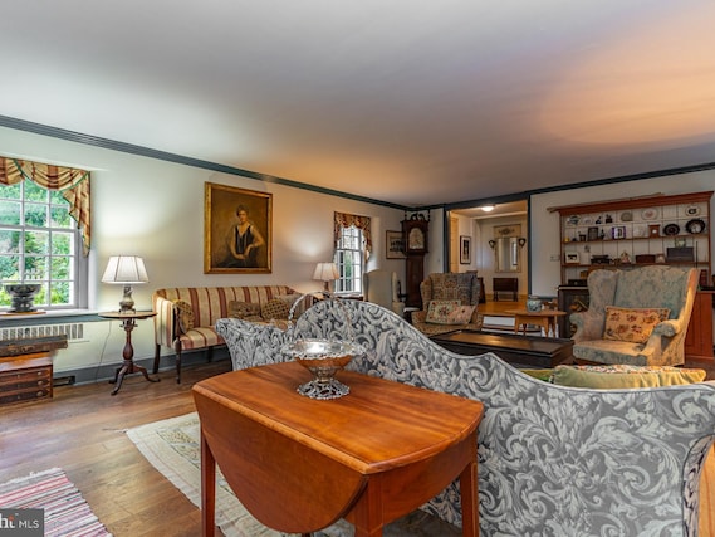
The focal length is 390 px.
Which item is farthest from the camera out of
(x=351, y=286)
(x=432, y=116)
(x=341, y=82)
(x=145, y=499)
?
(x=351, y=286)

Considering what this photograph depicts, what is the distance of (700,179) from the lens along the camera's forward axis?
4.87 m

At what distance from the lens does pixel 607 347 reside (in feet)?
10.5

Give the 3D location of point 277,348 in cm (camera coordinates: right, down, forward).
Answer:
(-37, 37, 181)

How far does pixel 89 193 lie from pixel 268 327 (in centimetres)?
303

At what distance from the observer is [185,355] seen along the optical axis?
431 centimetres

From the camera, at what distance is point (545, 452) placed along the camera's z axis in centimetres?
106

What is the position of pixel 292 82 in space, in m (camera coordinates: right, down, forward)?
(-0.44, -1.26, 2.66)

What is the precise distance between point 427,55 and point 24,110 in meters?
3.15

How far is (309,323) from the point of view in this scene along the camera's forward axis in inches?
64.3

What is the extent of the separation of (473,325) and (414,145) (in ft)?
6.84

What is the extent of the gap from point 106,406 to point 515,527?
3.09 metres

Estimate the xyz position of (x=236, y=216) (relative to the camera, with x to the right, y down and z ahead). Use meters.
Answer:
(-1.49, -0.64, 4.88)

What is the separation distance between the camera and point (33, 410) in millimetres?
2943

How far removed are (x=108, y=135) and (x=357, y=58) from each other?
105 inches

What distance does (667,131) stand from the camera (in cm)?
363

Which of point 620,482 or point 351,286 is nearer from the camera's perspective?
point 620,482

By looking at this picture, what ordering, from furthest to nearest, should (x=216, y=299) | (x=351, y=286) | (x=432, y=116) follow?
(x=351, y=286)
(x=216, y=299)
(x=432, y=116)

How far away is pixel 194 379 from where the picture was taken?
3.84 metres

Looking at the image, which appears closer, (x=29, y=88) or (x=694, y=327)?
(x=29, y=88)

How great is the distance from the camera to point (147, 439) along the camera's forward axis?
243cm

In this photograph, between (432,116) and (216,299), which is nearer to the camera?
(432,116)

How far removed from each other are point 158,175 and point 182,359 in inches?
78.4
